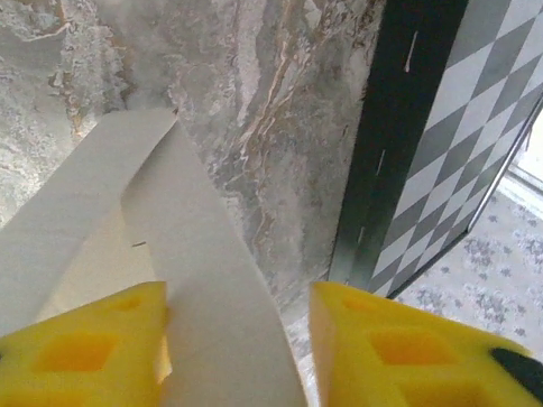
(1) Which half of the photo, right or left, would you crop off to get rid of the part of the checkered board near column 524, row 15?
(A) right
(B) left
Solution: A
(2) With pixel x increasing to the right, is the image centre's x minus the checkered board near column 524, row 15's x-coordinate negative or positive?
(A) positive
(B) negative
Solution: B
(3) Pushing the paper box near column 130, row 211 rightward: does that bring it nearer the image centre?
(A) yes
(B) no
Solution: A
